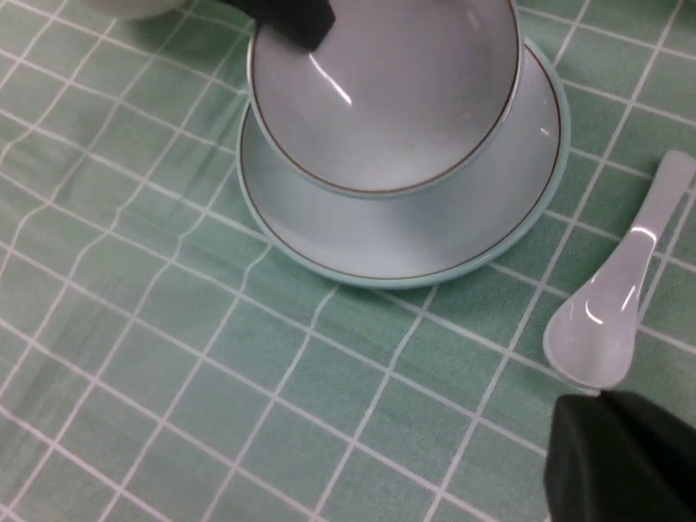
Input: How far away does pixel <594, 172> sit from the point where this was shot in inches?
Output: 14.0
Input: Check whether the distance from the camera to pixel <44, 250> is below 30 inches. True or false?
Output: True
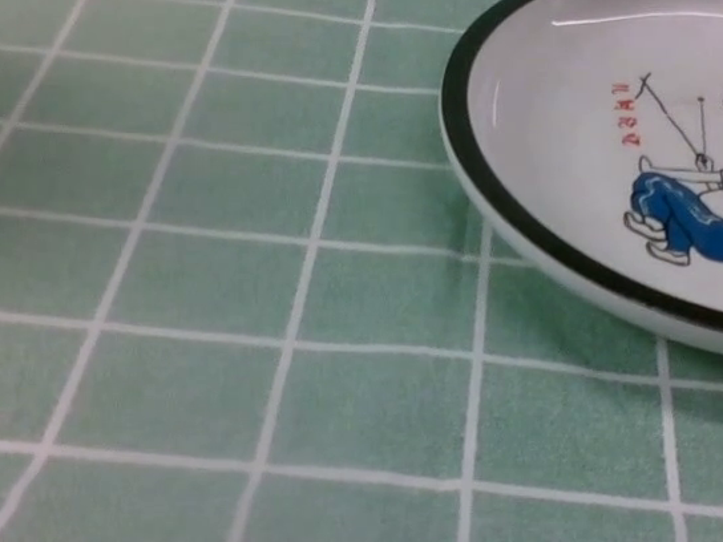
Input: How far away does pixel <124, 288> sit from the point where this was shot in inches?
Output: 12.7
Input: Check whether the distance from the camera to pixel <32, 270> is below 20 inches. True or false?
Output: True
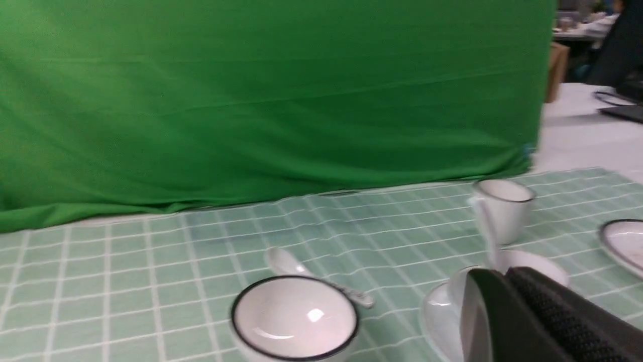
Input: How far away does pixel <205, 87> sit from the point where this was shot in inches?
Output: 24.6
Input: Check whether the distance from the camera to pixel <291, 257> is below 12 inches. True or false?
Output: False
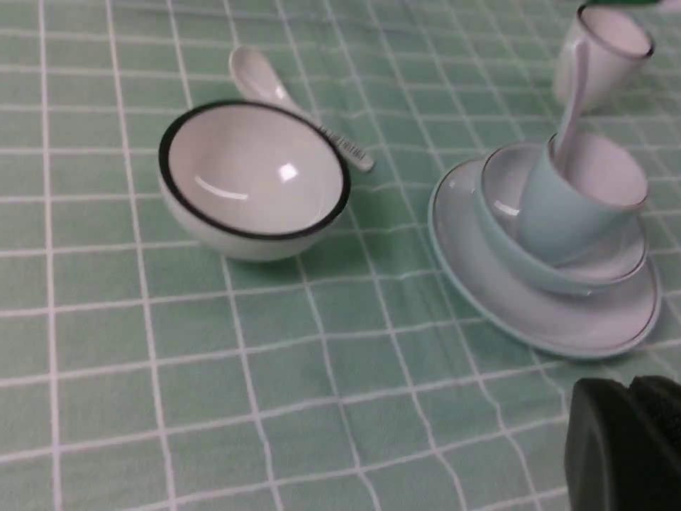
Input: How far away does pixel <157, 410> sit from the point where this was shot in inches?
Output: 13.2
Input: Check whether the distance from the camera to pixel <646, 119> is below 55 inches. True or false?
Output: True
